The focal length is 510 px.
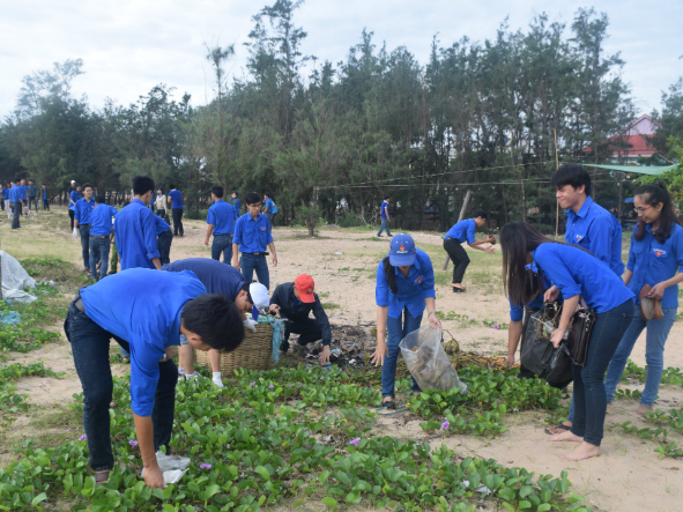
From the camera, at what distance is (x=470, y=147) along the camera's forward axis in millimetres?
34626

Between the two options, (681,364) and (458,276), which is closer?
(681,364)

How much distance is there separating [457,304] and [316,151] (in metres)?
16.0

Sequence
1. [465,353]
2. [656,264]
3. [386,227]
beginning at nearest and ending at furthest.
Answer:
[656,264]
[465,353]
[386,227]

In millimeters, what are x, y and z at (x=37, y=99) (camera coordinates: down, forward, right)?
(-12254, 40521, -23868)

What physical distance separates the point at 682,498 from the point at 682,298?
772 centimetres

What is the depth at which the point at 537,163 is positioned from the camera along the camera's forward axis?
3090 cm

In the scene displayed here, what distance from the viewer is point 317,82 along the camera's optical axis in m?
40.3

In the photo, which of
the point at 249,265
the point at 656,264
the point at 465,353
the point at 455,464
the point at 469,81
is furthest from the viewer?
the point at 469,81

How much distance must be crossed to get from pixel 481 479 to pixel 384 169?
30.5 metres

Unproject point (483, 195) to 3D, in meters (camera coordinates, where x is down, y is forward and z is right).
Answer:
(-3.89, 33.28, 9.20)

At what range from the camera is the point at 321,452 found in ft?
10.5

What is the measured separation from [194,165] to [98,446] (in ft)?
96.6

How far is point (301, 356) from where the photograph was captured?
574cm

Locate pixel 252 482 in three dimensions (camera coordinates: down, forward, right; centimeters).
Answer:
(125, 284, -49)

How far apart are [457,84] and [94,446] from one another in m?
37.0

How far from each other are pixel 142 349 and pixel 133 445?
119 cm

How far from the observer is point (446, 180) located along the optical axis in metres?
34.7

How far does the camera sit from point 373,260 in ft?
44.8

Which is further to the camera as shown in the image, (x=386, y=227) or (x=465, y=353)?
(x=386, y=227)

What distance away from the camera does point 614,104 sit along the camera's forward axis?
1210 inches

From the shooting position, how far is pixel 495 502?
9.31 feet
